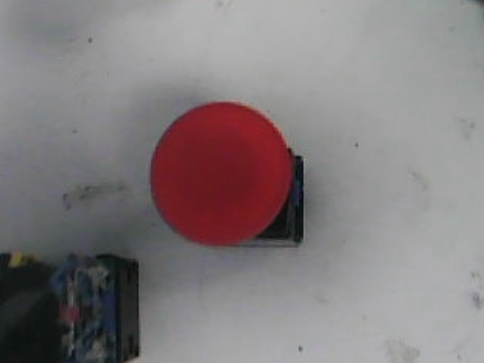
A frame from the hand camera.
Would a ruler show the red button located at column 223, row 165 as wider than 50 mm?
no
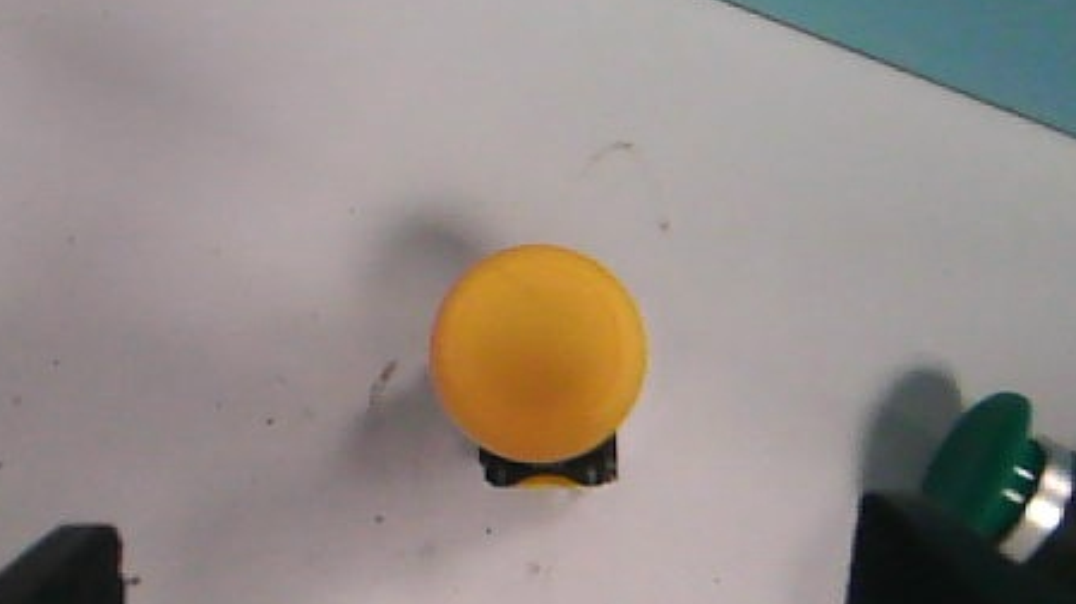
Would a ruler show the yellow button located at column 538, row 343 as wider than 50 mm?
no
